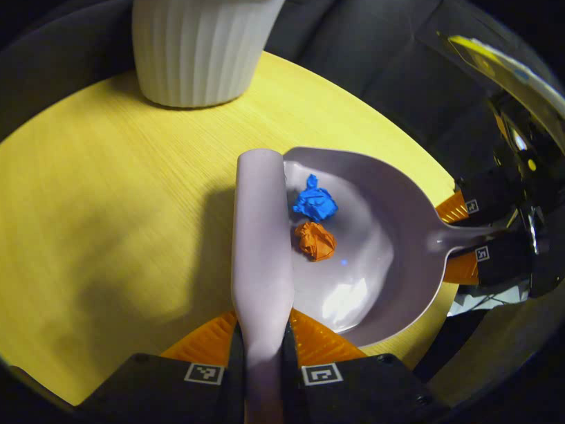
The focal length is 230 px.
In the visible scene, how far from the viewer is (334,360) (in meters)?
0.081

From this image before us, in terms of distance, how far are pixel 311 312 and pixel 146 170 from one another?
24.4 centimetres

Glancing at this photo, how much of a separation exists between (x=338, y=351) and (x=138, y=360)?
0.095 m

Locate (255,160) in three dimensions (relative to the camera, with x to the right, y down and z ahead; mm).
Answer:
(-18, -40, 147)

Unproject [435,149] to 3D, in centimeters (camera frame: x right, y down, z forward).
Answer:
(66.3, -29.6, 74.8)

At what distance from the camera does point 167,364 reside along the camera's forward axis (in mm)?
62

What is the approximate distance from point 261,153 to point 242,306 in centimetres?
11.3

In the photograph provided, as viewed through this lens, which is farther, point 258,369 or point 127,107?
point 127,107

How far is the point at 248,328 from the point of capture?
0.105m

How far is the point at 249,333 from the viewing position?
104 millimetres

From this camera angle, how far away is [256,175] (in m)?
0.142

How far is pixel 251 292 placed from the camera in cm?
11.4

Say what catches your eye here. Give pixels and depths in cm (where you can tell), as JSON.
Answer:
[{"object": "table", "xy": [95, 185]}, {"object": "broom", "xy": [261, 234], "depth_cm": 12.7}]

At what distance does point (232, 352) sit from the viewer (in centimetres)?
8.9

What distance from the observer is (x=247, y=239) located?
0.127m

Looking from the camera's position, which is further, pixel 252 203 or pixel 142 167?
pixel 142 167

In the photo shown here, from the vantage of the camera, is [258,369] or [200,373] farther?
[258,369]

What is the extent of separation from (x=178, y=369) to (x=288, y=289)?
0.078m
